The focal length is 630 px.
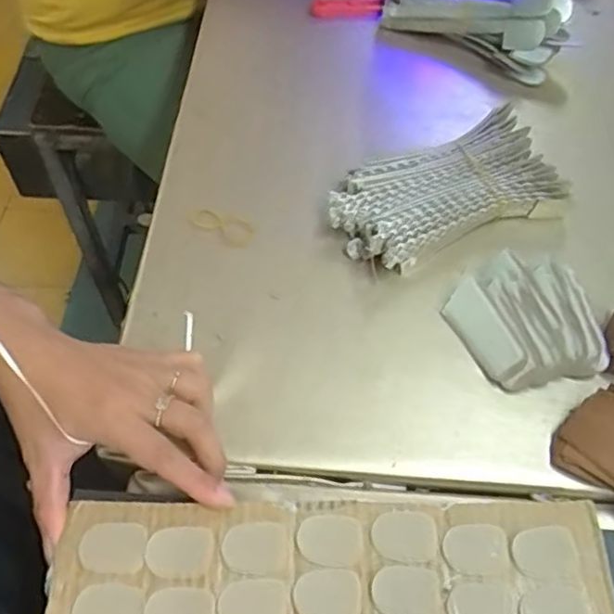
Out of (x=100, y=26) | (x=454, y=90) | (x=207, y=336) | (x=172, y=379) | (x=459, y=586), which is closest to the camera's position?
(x=459, y=586)

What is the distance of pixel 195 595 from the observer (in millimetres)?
319

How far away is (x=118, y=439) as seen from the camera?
0.34 meters

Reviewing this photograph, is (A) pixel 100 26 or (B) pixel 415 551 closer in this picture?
(B) pixel 415 551

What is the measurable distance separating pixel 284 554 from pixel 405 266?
21.6 cm

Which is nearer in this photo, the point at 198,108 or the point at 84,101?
the point at 198,108

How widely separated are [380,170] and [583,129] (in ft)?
0.66

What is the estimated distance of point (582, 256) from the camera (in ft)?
1.62

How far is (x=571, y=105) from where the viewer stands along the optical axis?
55.6cm

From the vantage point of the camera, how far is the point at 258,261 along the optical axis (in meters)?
0.46

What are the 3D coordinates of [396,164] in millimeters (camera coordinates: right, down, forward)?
(67, -107, 476)

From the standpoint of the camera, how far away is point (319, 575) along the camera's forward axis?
0.33 meters

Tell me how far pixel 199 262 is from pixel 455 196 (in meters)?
0.19

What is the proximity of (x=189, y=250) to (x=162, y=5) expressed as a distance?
0.43m

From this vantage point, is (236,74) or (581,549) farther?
(236,74)

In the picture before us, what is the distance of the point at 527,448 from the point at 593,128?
0.995ft

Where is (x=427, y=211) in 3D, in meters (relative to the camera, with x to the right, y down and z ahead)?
(0.086, -0.068, 0.453)

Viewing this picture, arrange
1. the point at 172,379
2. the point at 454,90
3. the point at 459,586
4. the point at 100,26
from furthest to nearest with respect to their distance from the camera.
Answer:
the point at 100,26 → the point at 454,90 → the point at 172,379 → the point at 459,586

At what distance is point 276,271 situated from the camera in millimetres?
454

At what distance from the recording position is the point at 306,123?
56.9 cm

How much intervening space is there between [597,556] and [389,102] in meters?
0.40

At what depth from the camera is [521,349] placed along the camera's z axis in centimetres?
40.0

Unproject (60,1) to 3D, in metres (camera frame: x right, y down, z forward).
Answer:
(-0.275, -0.341, 0.720)
